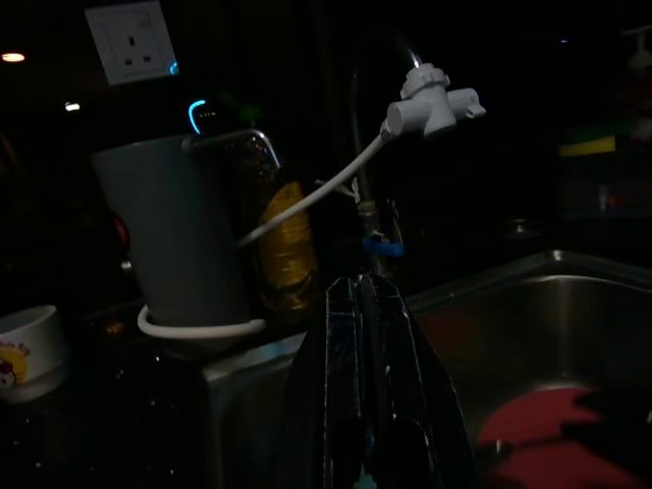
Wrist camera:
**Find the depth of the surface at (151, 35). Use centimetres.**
49.3 centimetres

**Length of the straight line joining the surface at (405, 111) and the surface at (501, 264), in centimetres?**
31.3 centimetres

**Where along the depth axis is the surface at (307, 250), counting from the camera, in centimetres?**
54.0 centimetres

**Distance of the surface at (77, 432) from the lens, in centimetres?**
37.0 centimetres

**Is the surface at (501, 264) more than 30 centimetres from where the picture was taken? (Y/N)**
Y

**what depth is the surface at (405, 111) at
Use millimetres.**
359 millimetres

